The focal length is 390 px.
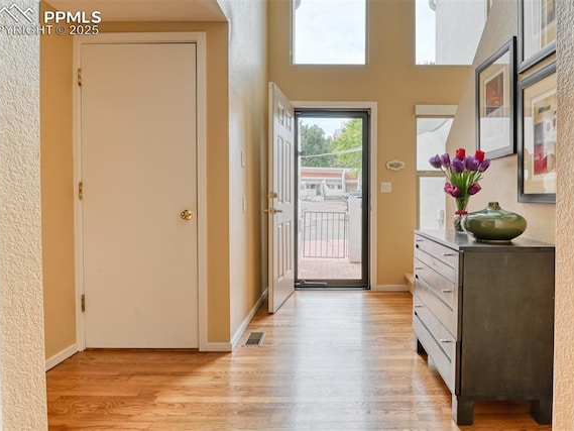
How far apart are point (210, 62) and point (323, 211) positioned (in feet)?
9.22

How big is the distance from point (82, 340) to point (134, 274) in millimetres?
575

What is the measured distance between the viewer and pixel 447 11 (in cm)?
431

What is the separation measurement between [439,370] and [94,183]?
2.37m

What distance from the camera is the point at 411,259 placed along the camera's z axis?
4291 mm

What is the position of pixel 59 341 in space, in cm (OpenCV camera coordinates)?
(-143, 79, 249)

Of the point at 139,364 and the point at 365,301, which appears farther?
the point at 365,301

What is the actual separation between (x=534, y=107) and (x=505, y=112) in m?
0.26

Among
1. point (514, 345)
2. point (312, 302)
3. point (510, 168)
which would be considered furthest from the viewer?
point (312, 302)

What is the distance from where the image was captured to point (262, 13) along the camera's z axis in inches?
157

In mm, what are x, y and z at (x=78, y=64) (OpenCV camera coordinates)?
(-1350, -980, 2554)

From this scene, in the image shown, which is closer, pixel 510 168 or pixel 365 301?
pixel 510 168

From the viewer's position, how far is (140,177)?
2588 mm

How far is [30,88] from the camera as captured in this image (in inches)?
35.9

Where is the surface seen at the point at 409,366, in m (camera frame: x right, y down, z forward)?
(0.73, 0.91, 2.31)

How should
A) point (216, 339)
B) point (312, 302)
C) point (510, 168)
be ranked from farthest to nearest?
point (312, 302) → point (216, 339) → point (510, 168)

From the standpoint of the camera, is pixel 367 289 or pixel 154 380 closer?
pixel 154 380

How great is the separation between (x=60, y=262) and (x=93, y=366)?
26.7 inches

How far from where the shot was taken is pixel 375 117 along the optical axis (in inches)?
167

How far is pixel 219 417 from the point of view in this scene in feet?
5.95

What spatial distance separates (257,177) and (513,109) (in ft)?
7.15

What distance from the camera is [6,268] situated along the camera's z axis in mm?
819

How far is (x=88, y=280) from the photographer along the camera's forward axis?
104 inches
